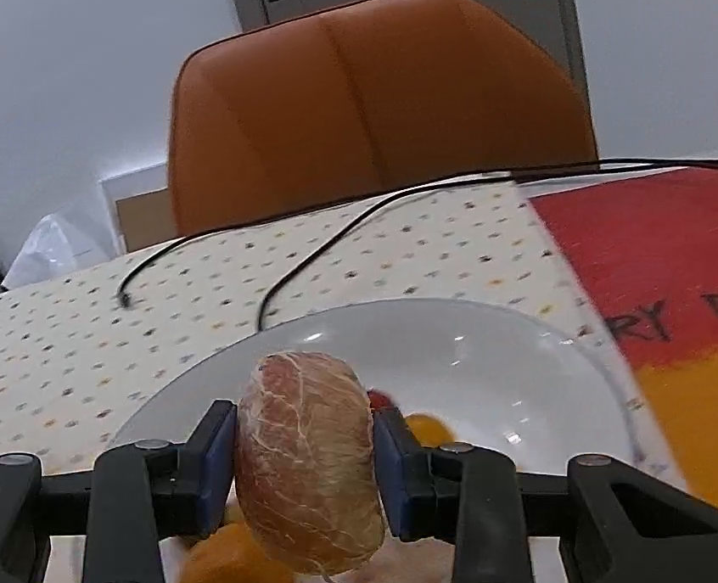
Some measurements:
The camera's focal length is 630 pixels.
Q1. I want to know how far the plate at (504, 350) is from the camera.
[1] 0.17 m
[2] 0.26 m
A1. [2]

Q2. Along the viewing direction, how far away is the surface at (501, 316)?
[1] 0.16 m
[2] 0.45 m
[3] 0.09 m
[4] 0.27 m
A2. [4]

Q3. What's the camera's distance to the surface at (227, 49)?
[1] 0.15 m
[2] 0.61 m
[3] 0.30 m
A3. [2]

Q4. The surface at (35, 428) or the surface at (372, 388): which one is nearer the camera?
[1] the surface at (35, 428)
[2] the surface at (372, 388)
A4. [2]

